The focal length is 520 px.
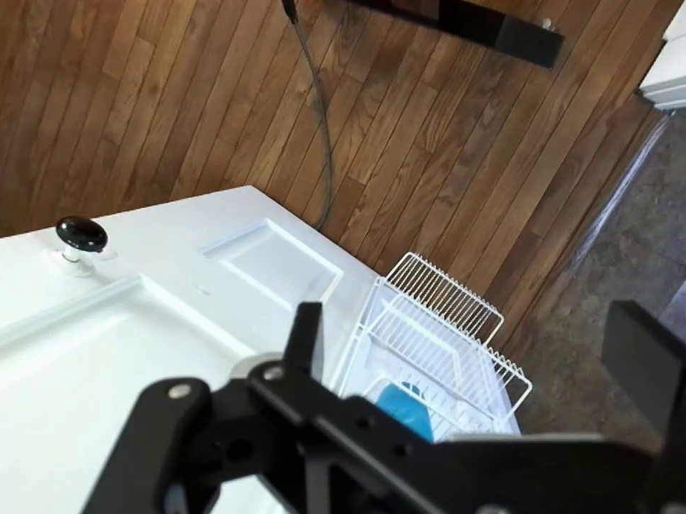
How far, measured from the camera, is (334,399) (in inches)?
3.96

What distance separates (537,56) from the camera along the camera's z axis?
1.270 m

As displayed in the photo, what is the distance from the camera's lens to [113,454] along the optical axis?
9.3 cm

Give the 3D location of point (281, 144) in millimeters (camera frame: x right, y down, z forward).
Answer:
(-161, -299, 1402)

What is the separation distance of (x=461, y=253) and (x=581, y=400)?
0.545m

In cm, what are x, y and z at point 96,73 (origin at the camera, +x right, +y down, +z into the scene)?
(-66.9, -50.0, 146.1)

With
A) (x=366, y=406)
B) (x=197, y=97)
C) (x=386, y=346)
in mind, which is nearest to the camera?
(x=366, y=406)

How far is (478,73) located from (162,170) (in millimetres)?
883

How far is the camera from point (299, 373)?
0.386 ft

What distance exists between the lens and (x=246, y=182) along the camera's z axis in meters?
1.436

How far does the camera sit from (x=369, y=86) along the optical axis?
134.4 centimetres

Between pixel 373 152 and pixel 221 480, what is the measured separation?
4.261 feet

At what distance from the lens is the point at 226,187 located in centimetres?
144.9

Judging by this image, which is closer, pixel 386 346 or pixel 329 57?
pixel 386 346

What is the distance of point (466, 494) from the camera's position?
0.072 metres

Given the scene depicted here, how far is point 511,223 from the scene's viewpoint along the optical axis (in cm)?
136.5

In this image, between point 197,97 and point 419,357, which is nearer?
point 419,357

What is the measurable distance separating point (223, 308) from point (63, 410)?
30.2 cm

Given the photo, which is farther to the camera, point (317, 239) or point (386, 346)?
point (317, 239)

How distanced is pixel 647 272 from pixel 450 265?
1.829ft

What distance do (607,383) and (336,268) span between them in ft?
2.760

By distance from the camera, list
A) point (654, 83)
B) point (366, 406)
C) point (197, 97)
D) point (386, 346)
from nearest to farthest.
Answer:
point (366, 406) → point (386, 346) → point (654, 83) → point (197, 97)

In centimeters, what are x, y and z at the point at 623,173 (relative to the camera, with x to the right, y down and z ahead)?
(70.9, -21.1, 129.6)
